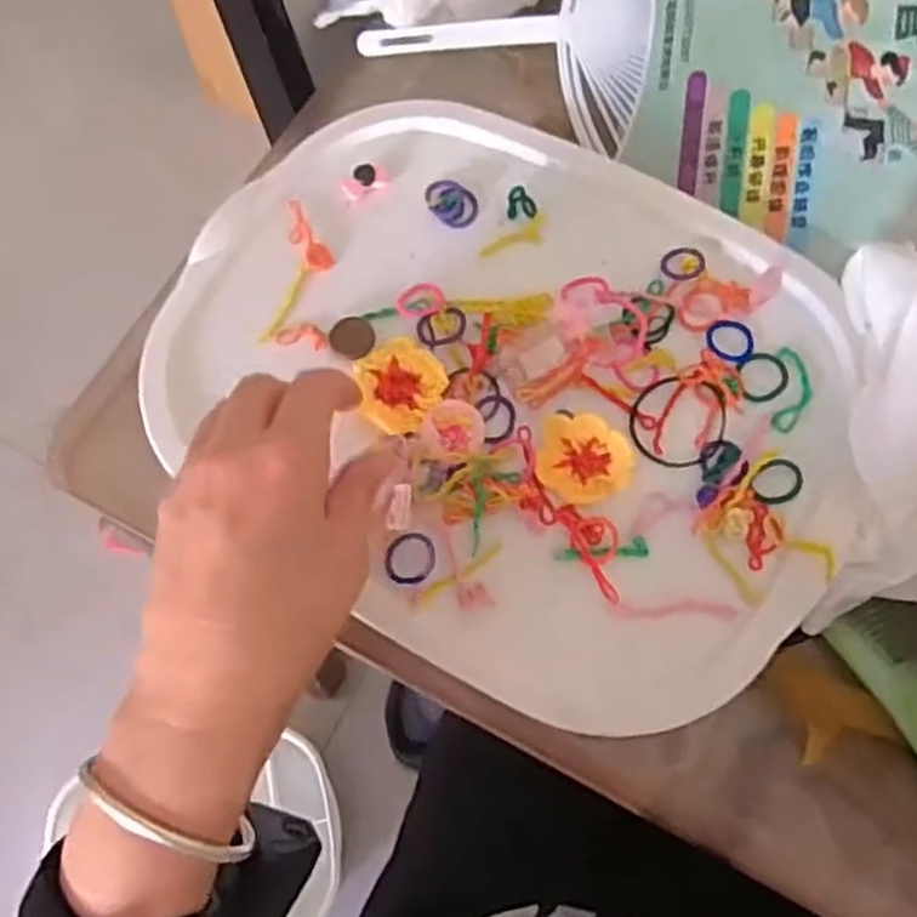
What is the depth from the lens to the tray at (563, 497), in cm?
39.0
